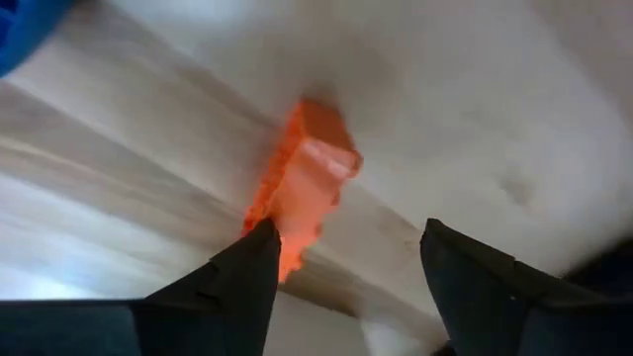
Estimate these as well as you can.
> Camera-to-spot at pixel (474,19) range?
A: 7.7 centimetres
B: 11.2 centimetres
B: 11.2 centimetres
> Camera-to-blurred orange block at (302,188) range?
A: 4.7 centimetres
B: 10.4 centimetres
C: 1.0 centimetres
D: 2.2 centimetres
B: 10.4 centimetres
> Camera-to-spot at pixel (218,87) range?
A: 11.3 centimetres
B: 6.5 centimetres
A: 11.3 centimetres
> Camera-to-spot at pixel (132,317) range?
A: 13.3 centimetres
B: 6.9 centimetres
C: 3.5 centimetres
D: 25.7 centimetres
C: 3.5 centimetres
